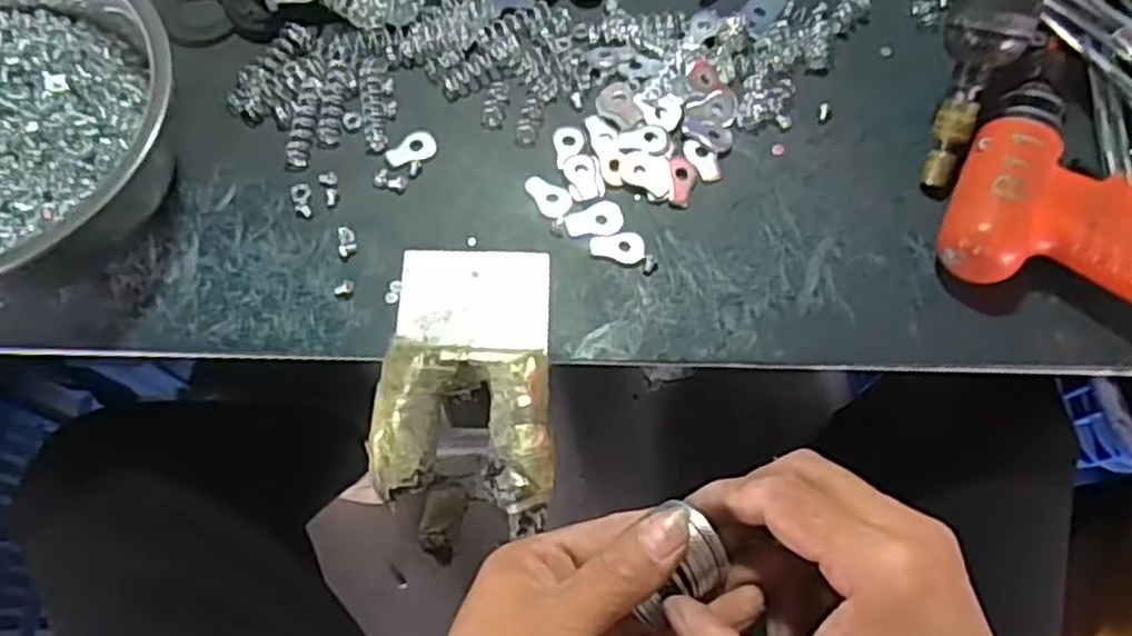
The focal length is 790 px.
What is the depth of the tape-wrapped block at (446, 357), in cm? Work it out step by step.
Edges: (446, 249), (444, 565)
Physical size ≈ 14.5 cm
Size in pixels = √((446 - 444)² + (565 - 249)²) = 316 px
Distance = focal length · physical size / size in pixels = 790 · 14.5 / 316 = 36.2 cm
